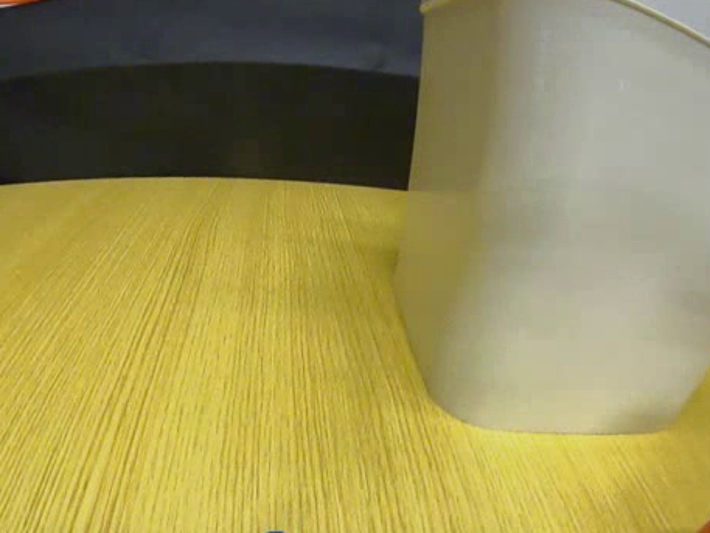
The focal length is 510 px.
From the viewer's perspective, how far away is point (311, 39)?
601 millimetres

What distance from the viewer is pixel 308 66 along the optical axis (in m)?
0.621

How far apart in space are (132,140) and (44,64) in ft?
0.600

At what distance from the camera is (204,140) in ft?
2.083

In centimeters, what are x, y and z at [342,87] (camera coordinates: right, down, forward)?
(-0.8, -28.1, 64.6)

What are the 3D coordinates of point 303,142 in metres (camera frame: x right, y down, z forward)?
(-0.064, -0.198, 0.671)

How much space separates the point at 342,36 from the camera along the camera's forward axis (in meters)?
0.612

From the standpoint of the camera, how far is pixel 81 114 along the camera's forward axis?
567mm

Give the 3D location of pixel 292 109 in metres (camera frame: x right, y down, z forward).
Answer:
(-0.074, -0.246, 0.646)

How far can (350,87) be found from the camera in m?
0.649

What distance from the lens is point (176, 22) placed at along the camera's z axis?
1.774 ft

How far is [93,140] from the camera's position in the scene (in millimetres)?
591

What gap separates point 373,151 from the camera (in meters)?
0.700
